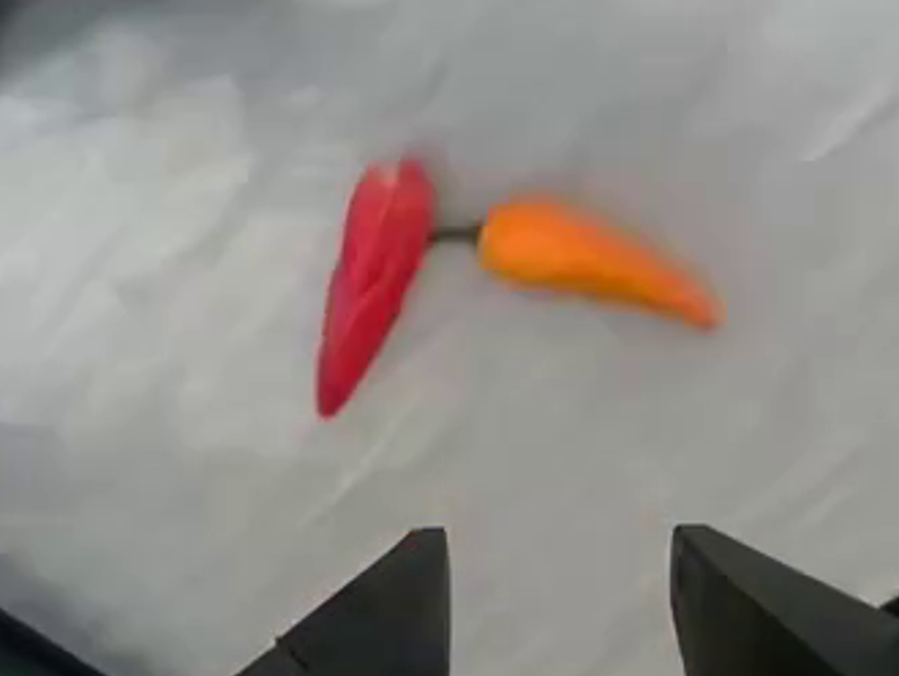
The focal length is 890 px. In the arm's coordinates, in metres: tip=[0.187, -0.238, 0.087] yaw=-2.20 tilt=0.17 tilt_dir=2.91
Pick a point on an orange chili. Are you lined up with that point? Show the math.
Orange chili: pixel (595, 254)
Going straight down, the gripper lands at: (495, 315)
Gap right in the image ≈ 0.018 m
Gap up in the image ≈ 0.017 m
Image right, in the arm's axes = (cos(yaw), sin(yaw)) = (cos(-2.20), sin(-2.20)) = (-0.589, -0.808)
Image up, in the arm's axes = (-sin(yaw), cos(yaw)) = (0.808, -0.589)
Move = gap right × image right + gap up × image up = 0.018 × (-0.589, -0.808) + 0.017 × (0.808, -0.589) = (0.003, -0.025) m
New position = tip + move = (0.187, -0.238) + (0.003, -0.025) = (0.190, -0.263) m
Length of the move = √(0.003² + (-0.025)²) = 0.025 m
Lined up (within 0.02 m)? 0.025 ≥ 0.02, so no
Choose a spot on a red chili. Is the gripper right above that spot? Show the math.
Red chili: pixel (374, 282)
Going straight down, the gripper lands at: (495, 315)
Gap right in the image ≈ -0.024 m
Gap up in the image ≈ 0.012 m
Image right, in the arm's axes = (cos(yaw), sin(yaw)) = (cos(-2.20), sin(-2.20)) = (-0.589, -0.808)
Image up, in the arm's axes = (-sin(yaw), cos(yaw)) = (0.808, -0.589)
Move = gap right × image right + gap up × image up = -0.024 × (-0.589, -0.808) + 0.012 × (0.808, -0.589) = (0.024, 0.012) m
New position = tip + move = (0.187, -0.238) + (0.024, 0.012) = (0.211, -0.226) m
Length of the move = √(0.024² + 0.012²) = 0.027 m
Lined up (within 0.02 m)? 0.027 ≥ 0.02, so no
